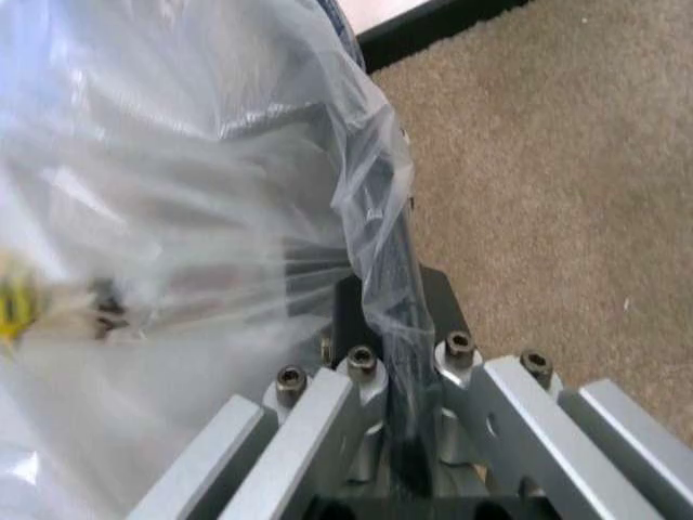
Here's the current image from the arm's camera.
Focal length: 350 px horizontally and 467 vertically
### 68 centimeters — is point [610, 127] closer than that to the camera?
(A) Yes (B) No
(A) Yes

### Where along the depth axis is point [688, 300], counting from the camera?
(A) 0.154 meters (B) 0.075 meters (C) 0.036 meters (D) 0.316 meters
(D) 0.316 meters

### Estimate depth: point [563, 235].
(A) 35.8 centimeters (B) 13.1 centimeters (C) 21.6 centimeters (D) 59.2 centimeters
(A) 35.8 centimeters

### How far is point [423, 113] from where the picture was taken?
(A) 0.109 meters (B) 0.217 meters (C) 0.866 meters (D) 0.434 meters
(D) 0.434 meters

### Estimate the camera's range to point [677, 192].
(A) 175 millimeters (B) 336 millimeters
(B) 336 millimeters

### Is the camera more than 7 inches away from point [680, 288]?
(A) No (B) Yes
(B) Yes

